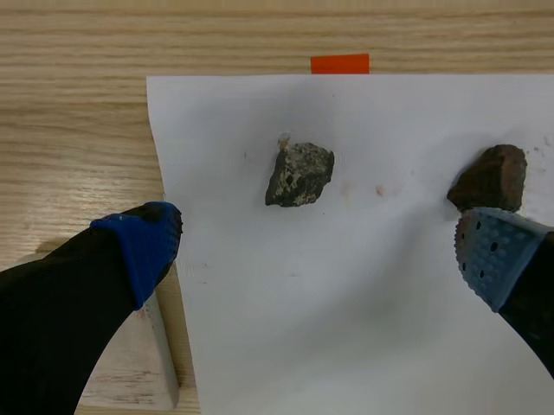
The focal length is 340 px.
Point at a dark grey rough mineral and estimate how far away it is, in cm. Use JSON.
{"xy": [299, 172], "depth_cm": 11.6}
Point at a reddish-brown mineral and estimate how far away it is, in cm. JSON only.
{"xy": [492, 175], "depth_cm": 11.9}
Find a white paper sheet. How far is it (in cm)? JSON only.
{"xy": [286, 328], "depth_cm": 17.6}
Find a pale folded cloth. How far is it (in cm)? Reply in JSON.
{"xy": [130, 372], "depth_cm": 18.0}
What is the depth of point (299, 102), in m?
0.13
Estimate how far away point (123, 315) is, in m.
0.09
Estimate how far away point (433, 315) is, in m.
0.17
